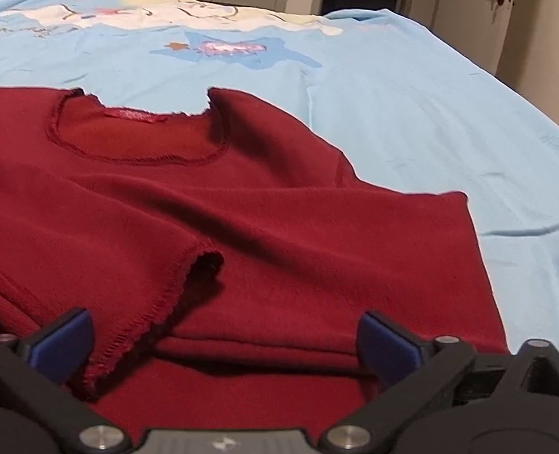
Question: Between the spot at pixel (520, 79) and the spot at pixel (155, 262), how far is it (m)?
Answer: 2.543 m.

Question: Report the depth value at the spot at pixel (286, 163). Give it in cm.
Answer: 28.1 cm.

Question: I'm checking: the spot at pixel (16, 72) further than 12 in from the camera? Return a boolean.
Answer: True

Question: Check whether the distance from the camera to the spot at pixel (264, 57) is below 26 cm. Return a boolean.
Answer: False

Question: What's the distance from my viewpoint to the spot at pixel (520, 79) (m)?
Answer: 2.059 m.

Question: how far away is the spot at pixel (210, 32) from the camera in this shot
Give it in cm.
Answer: 79.3 cm.

